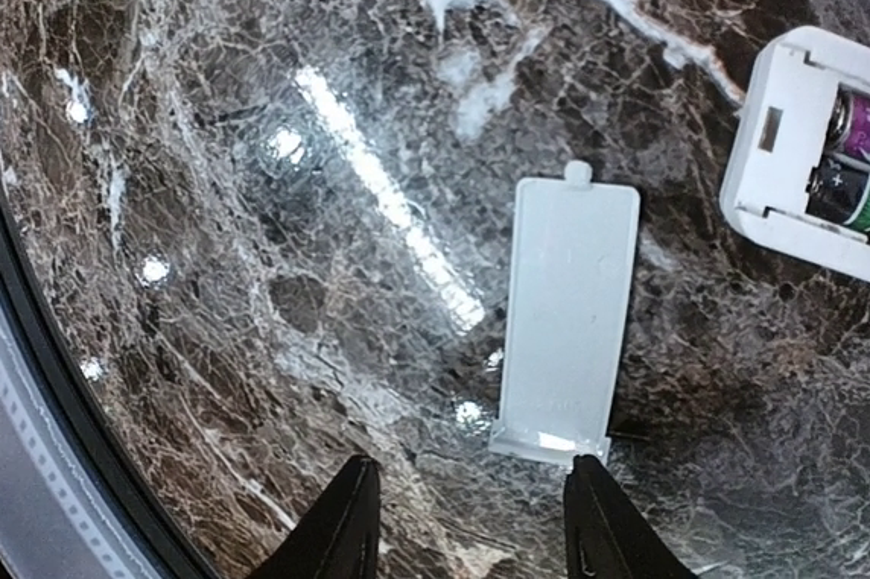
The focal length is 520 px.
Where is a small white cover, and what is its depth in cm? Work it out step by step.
Pixel: (575, 225)
Edges: (509, 306), (624, 319)
Span in pixels = √((624 - 509)² + (319 - 306)²) = 116 px
Physical span ≈ 2.4 cm
Depth = focal length × physical span / span in pixels = 520 × 2.4 / 116 = 10.8 cm
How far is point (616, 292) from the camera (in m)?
0.099
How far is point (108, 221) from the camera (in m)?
0.144
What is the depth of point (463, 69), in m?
0.102
